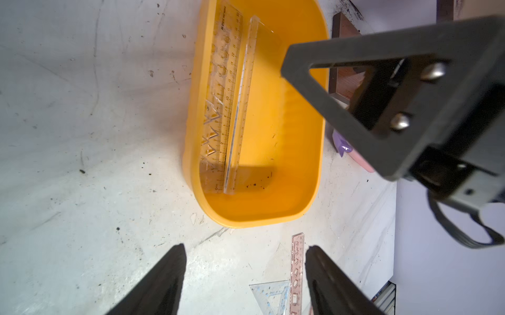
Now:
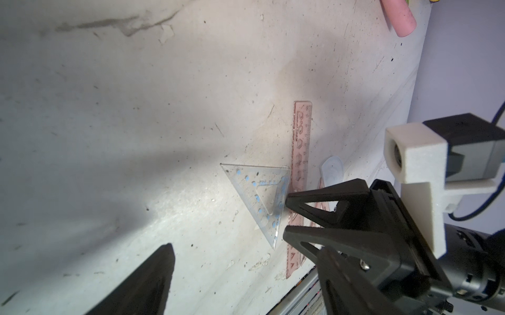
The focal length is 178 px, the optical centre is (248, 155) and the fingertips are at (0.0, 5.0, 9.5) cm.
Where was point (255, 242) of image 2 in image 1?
out of view
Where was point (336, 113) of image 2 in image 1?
[323, 233]
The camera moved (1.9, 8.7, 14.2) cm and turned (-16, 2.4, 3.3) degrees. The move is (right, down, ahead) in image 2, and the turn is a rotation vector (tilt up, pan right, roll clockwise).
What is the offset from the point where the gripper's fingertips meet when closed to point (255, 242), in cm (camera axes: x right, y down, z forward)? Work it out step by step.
Match in image 1: out of view, so can't triangulate
Depth by eye: about 18.0 cm
Right of the camera: about 0.7 cm
Down from the camera: about 8.3 cm
From the fingertips = (right, down, depth) - fingertips = (0.7, 8.3, 18.0) - (0.0, 5.0, 9.5) = (0.7, 3.3, 8.5) cm
Between the fingers? no
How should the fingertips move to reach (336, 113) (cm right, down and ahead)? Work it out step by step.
Match in image 1: (323, 233)
Lens distortion: small, but non-square pixels can throw off triangulation
Depth by eye: about 24.1 cm
Right of the camera: about 12.0 cm
Down from the camera: about -5.4 cm
From the fingertips = (right, down, depth) - fingertips = (12.0, -5.4, 24.1) - (0.0, 5.0, 9.5) = (12.0, -10.4, 14.6) cm
Between the fingers? no
